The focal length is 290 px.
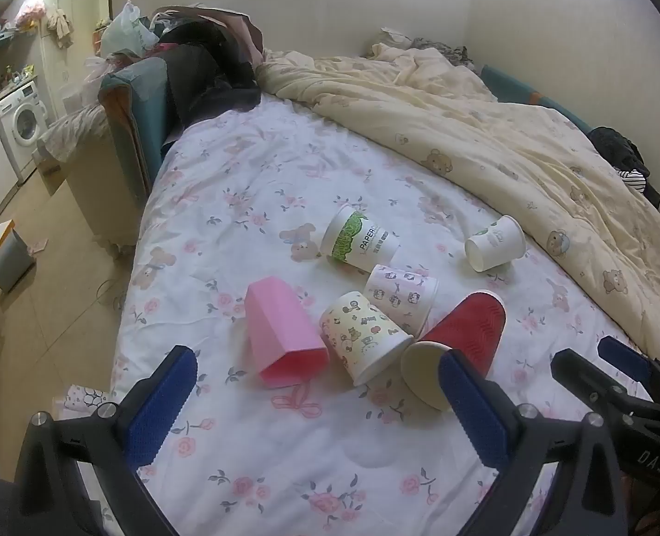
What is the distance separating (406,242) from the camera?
0.416 metres

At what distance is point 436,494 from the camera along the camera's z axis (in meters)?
0.188

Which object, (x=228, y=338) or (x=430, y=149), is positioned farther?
(x=430, y=149)

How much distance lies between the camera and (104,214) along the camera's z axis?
27.15 inches

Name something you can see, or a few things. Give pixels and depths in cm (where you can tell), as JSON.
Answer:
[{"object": "washing machine", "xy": [24, 120]}, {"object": "pink plastic cup", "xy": [280, 337], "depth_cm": 22.4}, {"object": "white printed cup", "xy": [401, 295], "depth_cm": 27.8}, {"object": "plain white cup", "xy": [496, 244], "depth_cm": 35.8}, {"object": "red ribbed cup", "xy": [459, 341]}, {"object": "green-and-white paper cup", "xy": [359, 240], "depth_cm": 32.7}]

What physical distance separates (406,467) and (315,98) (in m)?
0.813

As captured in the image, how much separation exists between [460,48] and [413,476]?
6.281 ft

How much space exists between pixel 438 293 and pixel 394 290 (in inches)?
4.18

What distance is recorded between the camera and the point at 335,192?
468 mm

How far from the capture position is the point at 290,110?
0.706 m

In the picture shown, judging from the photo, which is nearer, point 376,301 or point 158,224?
point 376,301

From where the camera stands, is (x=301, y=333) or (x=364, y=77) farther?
(x=364, y=77)

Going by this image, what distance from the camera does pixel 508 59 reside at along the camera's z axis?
1053 millimetres

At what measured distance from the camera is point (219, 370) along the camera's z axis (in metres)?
0.249

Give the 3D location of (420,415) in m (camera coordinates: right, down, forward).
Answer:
(0.093, 0.148, 0.250)

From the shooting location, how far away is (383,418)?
246 mm

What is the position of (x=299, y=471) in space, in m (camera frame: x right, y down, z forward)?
(-0.024, 0.174, 0.198)

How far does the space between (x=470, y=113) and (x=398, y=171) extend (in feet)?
1.568
